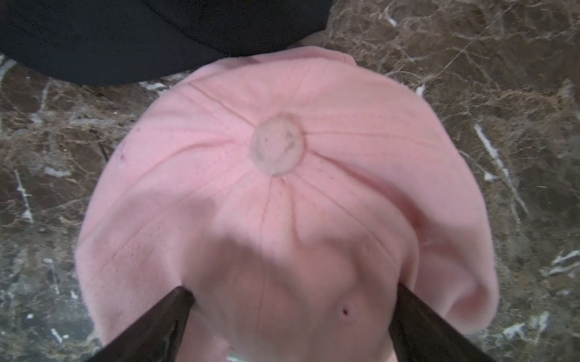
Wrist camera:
(1) Say which is nearer to the lens: point <321, 104> or point <55, 312>.
Solution: Point <321, 104>.
(2) Looking at this photo, what's the depth of the pink crown seen at <275, 144>? Spell it out.
Solution: Eighty-two millimetres.
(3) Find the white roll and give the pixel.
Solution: No white roll visible.
(4) What is the Euclidean distance between point <205, 156> and point <512, 215>? Spell it out.
Solution: Two hundred forty-two millimetres.
